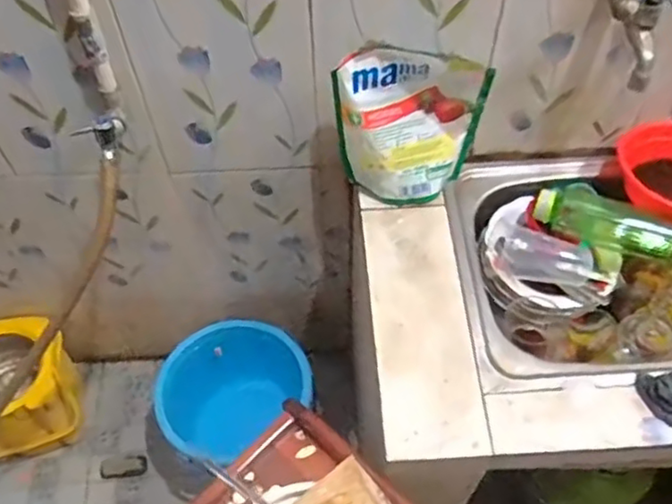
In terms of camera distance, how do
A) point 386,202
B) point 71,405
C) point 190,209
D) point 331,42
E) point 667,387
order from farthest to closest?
point 71,405 > point 190,209 > point 386,202 > point 331,42 > point 667,387

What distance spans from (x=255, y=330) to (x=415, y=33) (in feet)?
2.241

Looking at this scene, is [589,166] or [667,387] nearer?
[667,387]

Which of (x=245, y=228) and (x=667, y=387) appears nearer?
(x=667, y=387)

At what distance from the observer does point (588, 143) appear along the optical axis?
3.432ft

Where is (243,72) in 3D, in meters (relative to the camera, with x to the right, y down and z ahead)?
(-0.127, -0.243, 0.900)

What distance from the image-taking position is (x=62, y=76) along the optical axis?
902 millimetres

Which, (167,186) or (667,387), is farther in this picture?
(167,186)

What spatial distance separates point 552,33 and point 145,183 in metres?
0.655

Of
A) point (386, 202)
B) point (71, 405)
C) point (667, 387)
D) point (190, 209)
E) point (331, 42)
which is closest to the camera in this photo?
point (667, 387)

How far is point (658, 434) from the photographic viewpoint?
2.563 ft

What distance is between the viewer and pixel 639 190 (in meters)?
0.914

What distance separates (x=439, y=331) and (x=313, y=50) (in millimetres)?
411

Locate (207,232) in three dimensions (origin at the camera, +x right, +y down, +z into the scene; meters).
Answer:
(-0.235, -0.034, 1.178)

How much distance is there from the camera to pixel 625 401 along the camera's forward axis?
79.7cm

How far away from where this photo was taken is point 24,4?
2.666 ft

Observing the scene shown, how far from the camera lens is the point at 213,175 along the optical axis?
1.059 meters

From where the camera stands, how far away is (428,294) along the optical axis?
2.920 feet

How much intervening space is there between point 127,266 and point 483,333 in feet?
2.429

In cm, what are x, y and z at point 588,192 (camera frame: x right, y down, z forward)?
(37.1, -8.6, 95.2)

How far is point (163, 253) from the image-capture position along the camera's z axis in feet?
4.062

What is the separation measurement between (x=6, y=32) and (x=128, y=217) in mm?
377

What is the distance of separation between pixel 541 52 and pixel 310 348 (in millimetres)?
810
